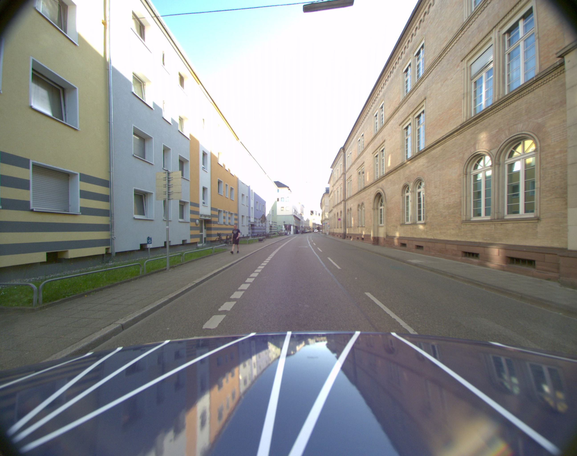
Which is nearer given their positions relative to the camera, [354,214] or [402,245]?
[402,245]

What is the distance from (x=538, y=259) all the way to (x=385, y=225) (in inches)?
428

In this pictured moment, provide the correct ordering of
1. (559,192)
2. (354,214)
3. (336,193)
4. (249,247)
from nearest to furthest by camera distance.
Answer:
(559,192)
(249,247)
(354,214)
(336,193)

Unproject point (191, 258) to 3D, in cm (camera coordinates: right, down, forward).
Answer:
(-485, 137, 1000)

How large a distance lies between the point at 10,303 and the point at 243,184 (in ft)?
75.5

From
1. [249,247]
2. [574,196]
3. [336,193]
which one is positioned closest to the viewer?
[574,196]

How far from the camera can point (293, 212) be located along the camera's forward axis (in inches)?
2693

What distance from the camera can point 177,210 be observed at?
1219 centimetres

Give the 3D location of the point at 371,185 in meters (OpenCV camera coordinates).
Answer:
(8.02, -4.39, 19.82)

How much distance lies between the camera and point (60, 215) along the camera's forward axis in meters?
6.39

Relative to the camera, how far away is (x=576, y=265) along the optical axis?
480cm

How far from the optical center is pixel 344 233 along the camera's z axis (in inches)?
1217

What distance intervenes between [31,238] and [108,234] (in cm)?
229

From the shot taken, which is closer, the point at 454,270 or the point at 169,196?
the point at 169,196

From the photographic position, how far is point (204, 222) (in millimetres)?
16642

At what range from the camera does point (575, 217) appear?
4877 millimetres

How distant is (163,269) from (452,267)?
11530 mm

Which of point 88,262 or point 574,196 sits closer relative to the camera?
point 574,196

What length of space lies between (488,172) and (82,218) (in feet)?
48.4

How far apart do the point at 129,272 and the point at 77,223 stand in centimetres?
224

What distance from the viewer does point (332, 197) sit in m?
45.9

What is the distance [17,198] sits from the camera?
17.0 ft

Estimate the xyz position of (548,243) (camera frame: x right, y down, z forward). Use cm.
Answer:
(734, 37, 574)
